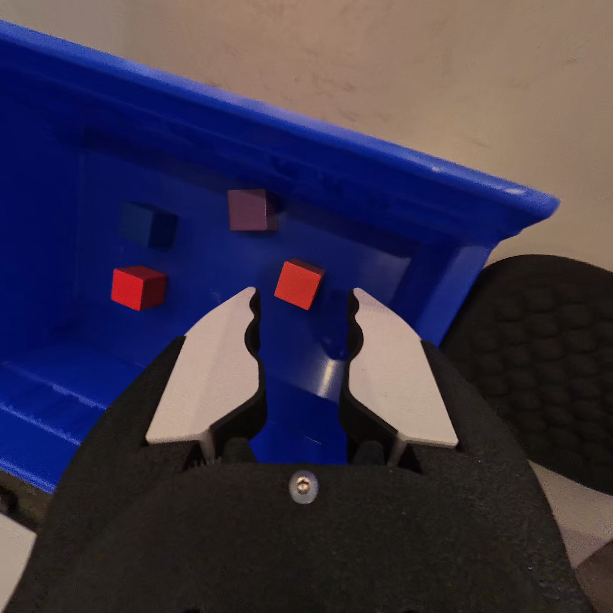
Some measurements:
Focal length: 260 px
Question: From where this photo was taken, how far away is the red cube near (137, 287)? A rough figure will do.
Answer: 0.19 m.

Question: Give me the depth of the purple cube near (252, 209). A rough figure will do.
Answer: 0.16 m.

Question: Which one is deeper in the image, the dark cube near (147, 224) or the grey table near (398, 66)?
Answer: The dark cube.

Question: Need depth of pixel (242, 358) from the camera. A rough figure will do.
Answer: 0.08 m.

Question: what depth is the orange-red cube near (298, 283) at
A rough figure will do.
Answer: 0.16 m.

